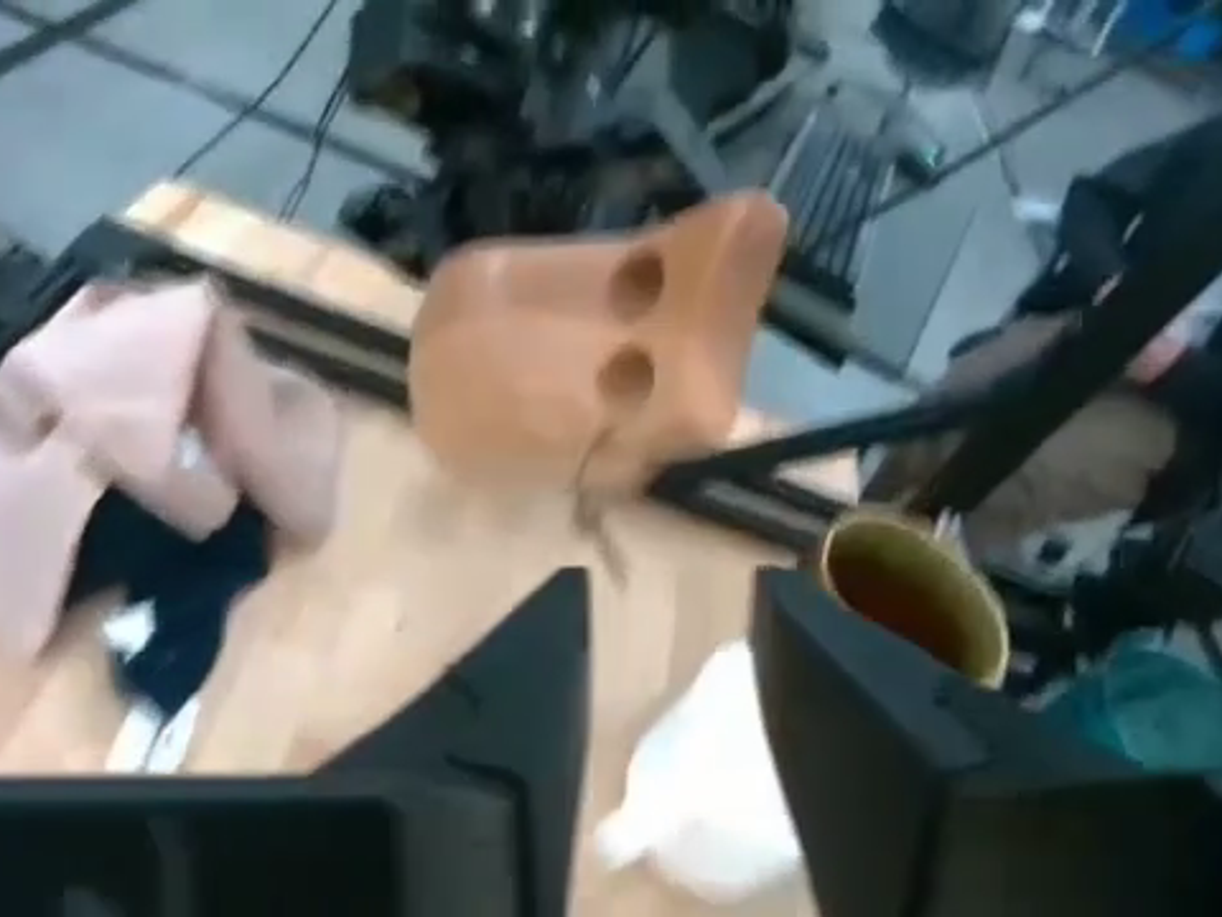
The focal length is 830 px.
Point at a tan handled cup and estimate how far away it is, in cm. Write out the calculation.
Pixel: (894, 571)
Edges: (828, 532), (1006, 635)
Size in pixels = √((1006 - 828)² + (635 - 532)²) = 206 px
True size ≈ 9.6 cm
Depth = focal length · true size / size in pixels = 830 · 9.6 / 206 = 38.7 cm
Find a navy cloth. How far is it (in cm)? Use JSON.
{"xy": [182, 574], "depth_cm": 51.4}
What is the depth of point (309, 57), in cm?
267.9
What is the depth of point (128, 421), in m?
0.463
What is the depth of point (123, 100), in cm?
221.3
